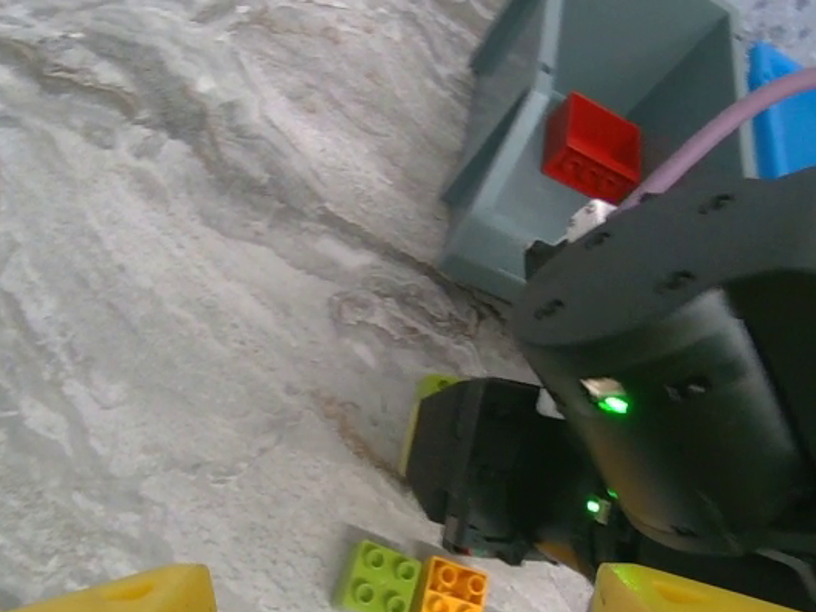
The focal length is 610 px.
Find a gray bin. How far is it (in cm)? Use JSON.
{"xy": [656, 60], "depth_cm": 45.0}
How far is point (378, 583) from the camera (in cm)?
27.9
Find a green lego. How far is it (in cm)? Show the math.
Pixel: (378, 581)
Endpoints: (344, 570), (411, 596)
Apparent size = sqrt((411 - 344)^2 + (596 - 570)^2) = 72 px
True size: about 3.4 cm
Depth = focal length * true size / apparent size = 610 * 3.4 / 72 = 28.8 cm
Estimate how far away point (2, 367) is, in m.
0.268
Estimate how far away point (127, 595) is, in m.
0.079
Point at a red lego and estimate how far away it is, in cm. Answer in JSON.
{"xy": [591, 145], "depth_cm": 43.6}
